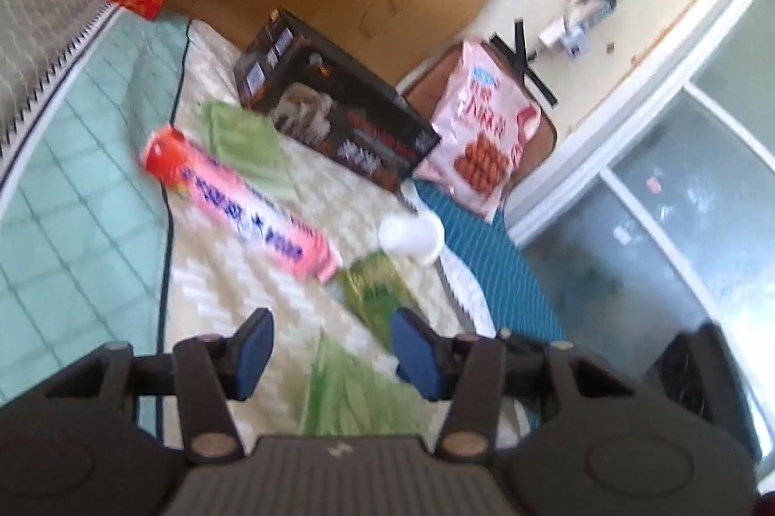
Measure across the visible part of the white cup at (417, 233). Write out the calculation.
True span ~ 5.9 cm
Opposite edges: (381, 220), (445, 244)
Apparent span = sqrt((445 - 381)**2 + (244 - 220)**2) = 68 px
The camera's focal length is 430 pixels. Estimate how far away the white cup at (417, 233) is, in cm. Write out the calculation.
Depth = focal length * true span / apparent span = 430 * 5.9 / 68 = 37.3 cm
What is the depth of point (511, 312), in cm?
46.8
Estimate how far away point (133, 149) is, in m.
0.204
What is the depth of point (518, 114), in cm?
66.3
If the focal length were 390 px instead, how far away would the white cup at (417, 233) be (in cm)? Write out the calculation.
Depth = focal length * true span / apparent span = 390 * 5.9 / 68 = 33.8 cm
